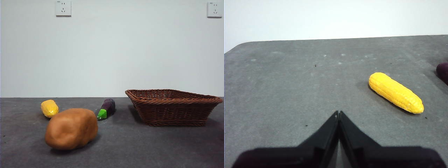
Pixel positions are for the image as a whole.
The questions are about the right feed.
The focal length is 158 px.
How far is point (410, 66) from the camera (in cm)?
47.4
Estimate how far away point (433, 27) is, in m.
0.739
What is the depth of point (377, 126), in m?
0.278
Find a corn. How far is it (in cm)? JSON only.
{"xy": [395, 92], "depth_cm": 30.9}
